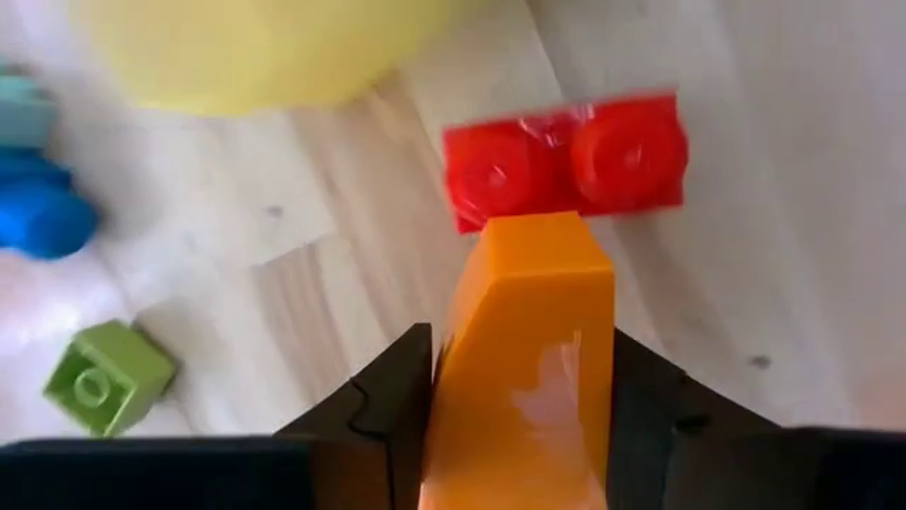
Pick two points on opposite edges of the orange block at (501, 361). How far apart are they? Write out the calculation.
Actual size ≈ 2.9 cm
Endpoints: (442, 358), (611, 367)
Size in pixels = √((611 - 442)² + (367 - 358)²) = 169 px
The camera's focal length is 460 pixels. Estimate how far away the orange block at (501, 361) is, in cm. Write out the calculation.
Depth = focal length · actual size / size in pixels = 460 · 2.9 / 169 = 7.9 cm
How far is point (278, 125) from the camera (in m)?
0.161
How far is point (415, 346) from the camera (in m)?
0.090
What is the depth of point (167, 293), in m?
0.182
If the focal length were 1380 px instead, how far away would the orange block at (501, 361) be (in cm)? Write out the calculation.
Depth = focal length · actual size / size in pixels = 1380 · 2.9 / 169 = 23.7 cm
